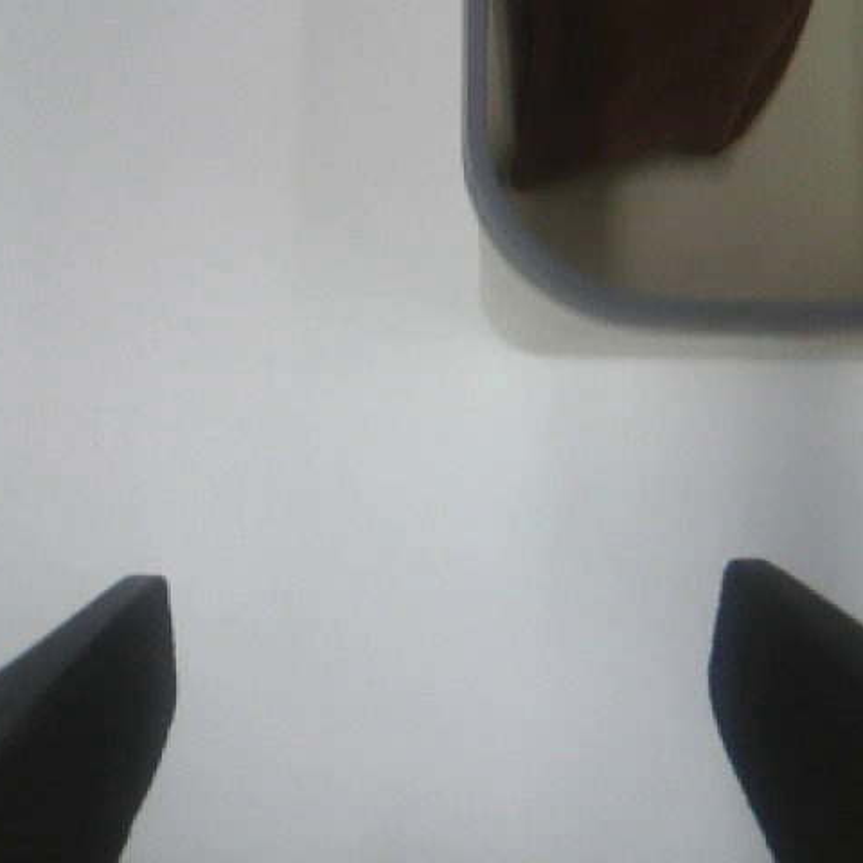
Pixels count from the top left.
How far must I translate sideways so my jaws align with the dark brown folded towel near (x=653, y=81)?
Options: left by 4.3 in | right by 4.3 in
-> right by 4.3 in
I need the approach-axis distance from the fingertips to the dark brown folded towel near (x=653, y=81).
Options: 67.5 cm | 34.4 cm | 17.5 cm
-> 34.4 cm
